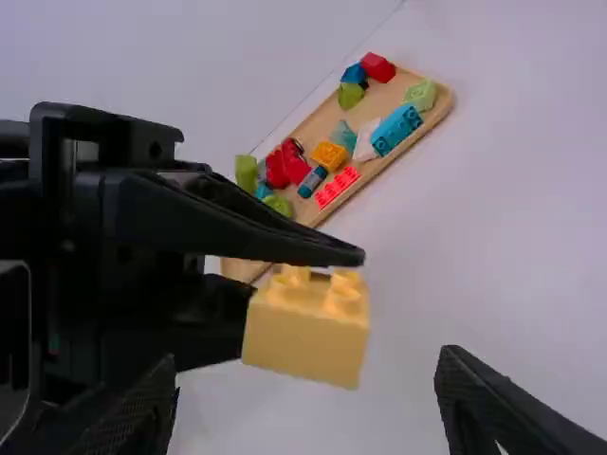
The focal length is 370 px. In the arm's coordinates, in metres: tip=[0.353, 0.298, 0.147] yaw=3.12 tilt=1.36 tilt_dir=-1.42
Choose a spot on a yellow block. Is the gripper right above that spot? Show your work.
Yellow block: pixel (329, 155)
Where the gripper would land: (321, 376)
Offset right in the picture ≈ -0.078 m (as if seen from straight overhead; perspective puts the point's pixel right of the landing spot)
Offset up in the picture ≈ 0.389 m
Picture right, in the arm's axes = (cos(yaw), sin(yaw)) = (cos(3.12), sin(3.12)) = (-1.000, 0.022)
Picture up, in the arm's axes = (-sin(yaw), cos(yaw)) = (-0.022, -1.000)
Move = offset right · picture right + offset up · picture up = -0.078 · (-1.000, 0.022) + 0.389 · (-0.022, -1.000) = (0.069, -0.391) m
New position = tip + move = (0.353, 0.298) + (0.069, -0.391) = (0.422, -0.093) m
Length of the move = √(0.069² + (-0.391)²) = 0.397 m
Lined up (within 0.02 m)? 0.397 ≥ 0.02, so no
